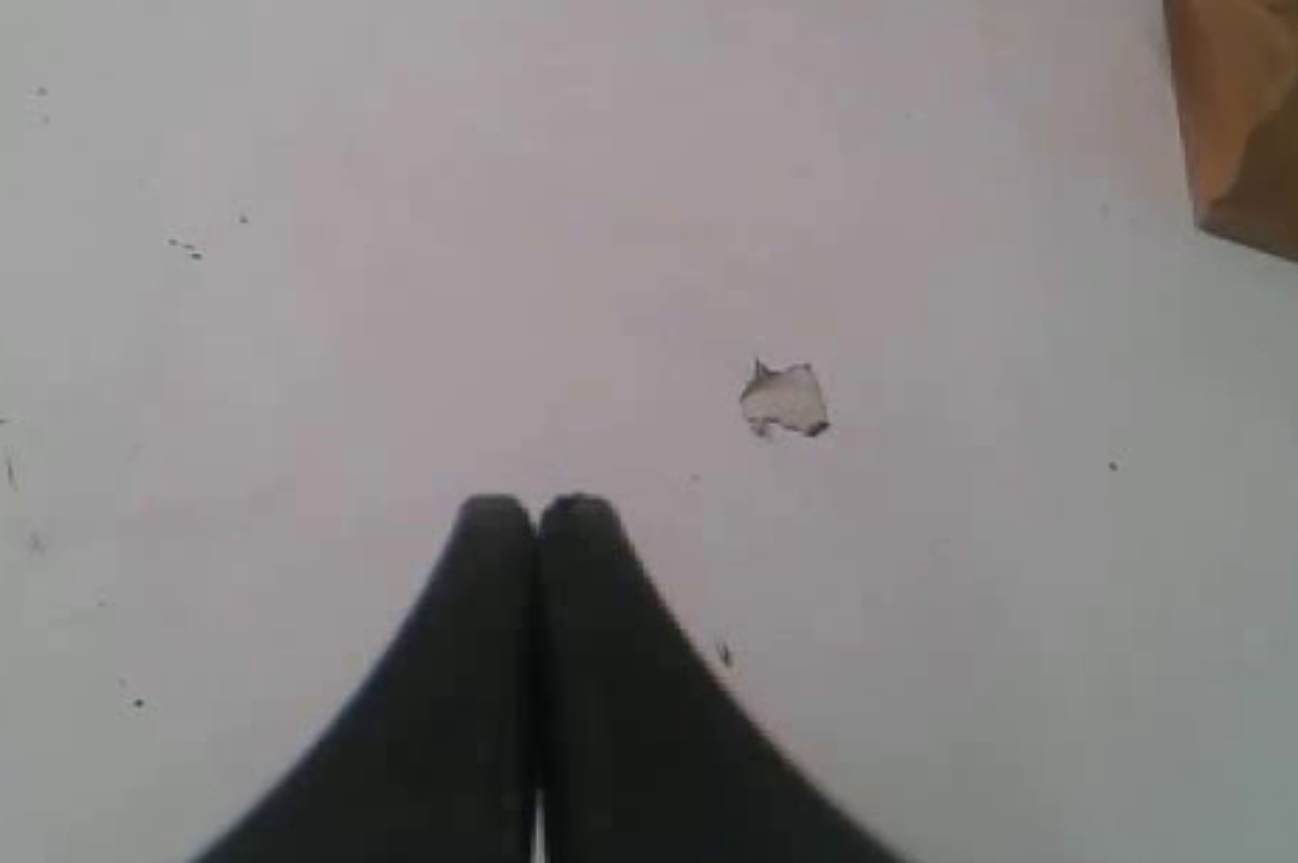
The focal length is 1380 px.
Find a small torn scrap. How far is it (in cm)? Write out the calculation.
Pixel: (783, 396)
Endpoints: (740, 397), (822, 397)
Span in the image = 822 - 740 = 82 px
True span ≈ 2.0 cm
Distance = focal length * true span / span in the image = 1380 * 2.0 / 82 = 33.7 cm
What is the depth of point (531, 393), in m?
0.307
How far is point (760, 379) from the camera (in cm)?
32.2
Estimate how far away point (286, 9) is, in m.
0.394
